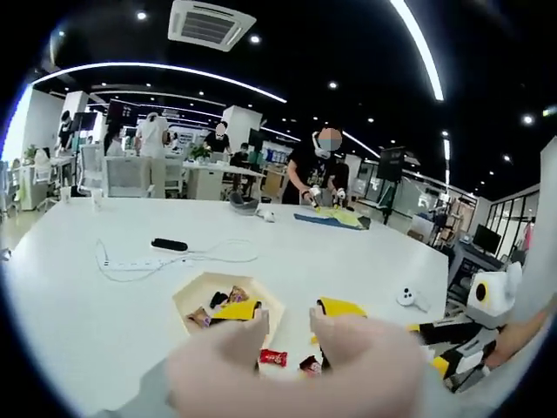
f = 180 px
Query: Which has the lower depth value, the spot at pixel (184, 88) or the spot at pixel (232, 104)?
Result: spot at pixel (184, 88)
Query: in the picture how much farther away the spot at pixel (269, 131) is than the spot at pixel (388, 202)
Measure in m. No need to be exact.
Result: 4.1
Query: Estimate the distance between the camera and the spot at pixel (211, 149). Measure in m. No need to be exact.
Result: 3.6
Query: How far is the spot at pixel (406, 190) from me, looking through this camera (m)? No need to be exact.
Result: 5.2
Query: For this image, determine the depth of the spot at pixel (234, 137). Measure in m. No need to be exact.
Result: 5.1
Query: How far is the spot at pixel (388, 202) away from the spot at pixel (234, 137) (m)? No need to be exact.
Result: 4.8
Query: In three-dimensional space, how far apart are the spot at pixel (232, 104) and the spot at pixel (211, 149) (m)? No need to be exact.
Result: 2.3
